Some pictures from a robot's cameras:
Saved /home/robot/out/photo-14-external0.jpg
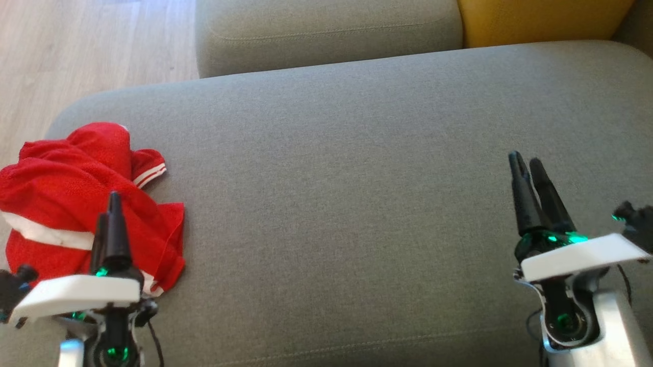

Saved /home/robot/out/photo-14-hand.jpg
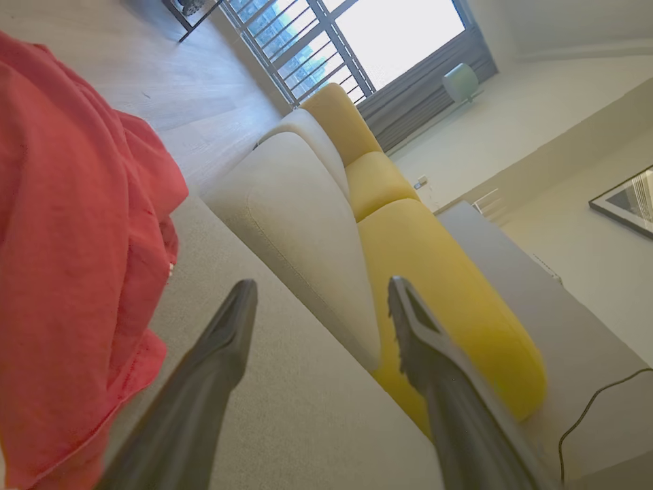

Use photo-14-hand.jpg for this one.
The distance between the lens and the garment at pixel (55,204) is 16.4 cm.
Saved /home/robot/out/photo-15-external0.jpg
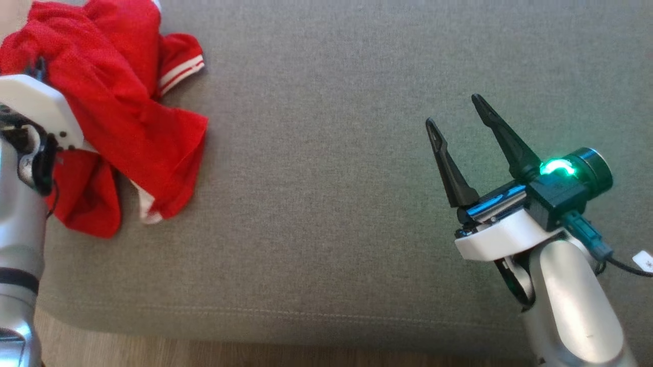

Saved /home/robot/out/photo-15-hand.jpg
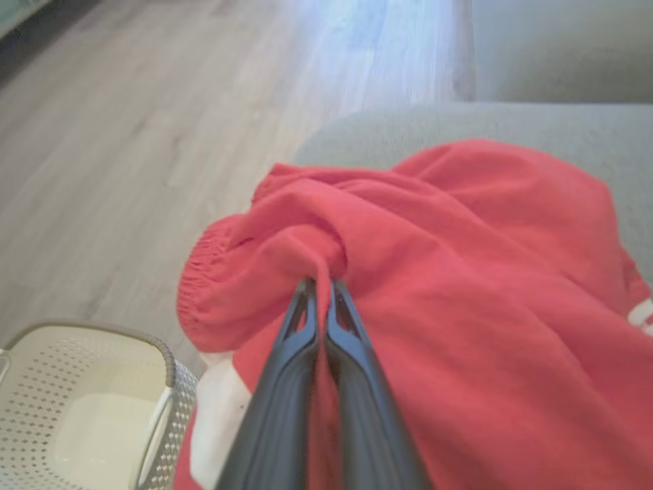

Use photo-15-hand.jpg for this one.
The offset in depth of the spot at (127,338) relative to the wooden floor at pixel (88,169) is -49.3 cm.
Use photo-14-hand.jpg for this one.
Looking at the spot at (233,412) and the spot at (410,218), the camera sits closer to the spot at (233,412).
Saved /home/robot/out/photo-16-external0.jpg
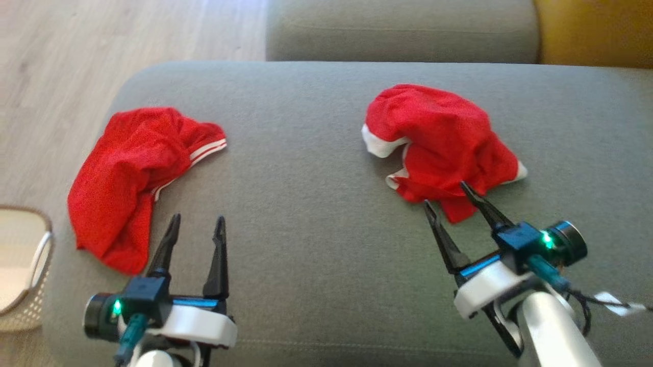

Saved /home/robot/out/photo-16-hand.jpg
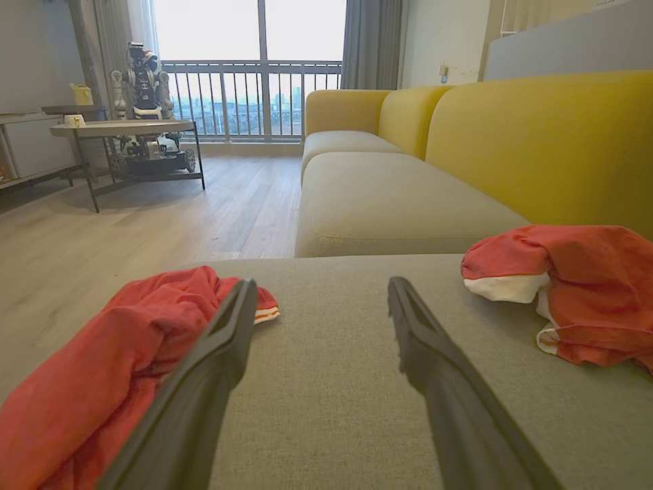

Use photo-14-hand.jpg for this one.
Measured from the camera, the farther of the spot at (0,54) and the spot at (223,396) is the spot at (0,54).
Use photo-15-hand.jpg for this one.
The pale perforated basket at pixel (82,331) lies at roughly 48.5 cm from the camera.
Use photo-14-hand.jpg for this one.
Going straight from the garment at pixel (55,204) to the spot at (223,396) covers 15.5 cm.
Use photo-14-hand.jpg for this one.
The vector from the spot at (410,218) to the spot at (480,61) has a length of 294.3 cm.
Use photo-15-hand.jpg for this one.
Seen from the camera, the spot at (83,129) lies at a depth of 106.8 cm.
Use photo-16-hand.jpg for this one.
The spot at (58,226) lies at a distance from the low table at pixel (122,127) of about 62.7 cm.
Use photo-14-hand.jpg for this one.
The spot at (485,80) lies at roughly 358.5 cm from the camera.
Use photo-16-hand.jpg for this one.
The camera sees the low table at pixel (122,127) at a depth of 180.1 cm.
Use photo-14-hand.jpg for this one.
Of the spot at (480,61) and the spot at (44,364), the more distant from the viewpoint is the spot at (480,61).
